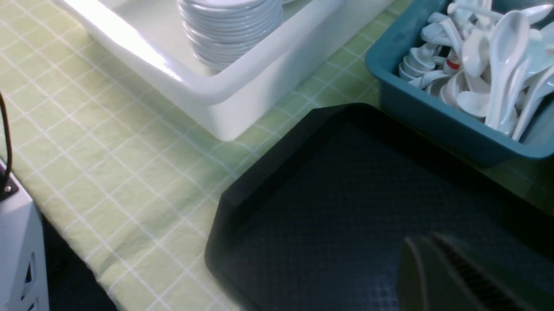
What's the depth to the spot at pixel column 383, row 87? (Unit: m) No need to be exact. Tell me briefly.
Approximately 0.48 metres.
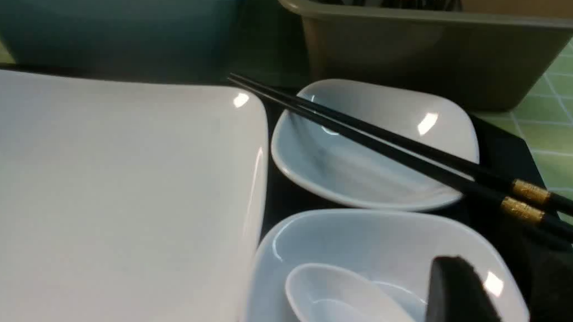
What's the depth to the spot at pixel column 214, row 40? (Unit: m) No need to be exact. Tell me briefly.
Approximately 0.38 metres.
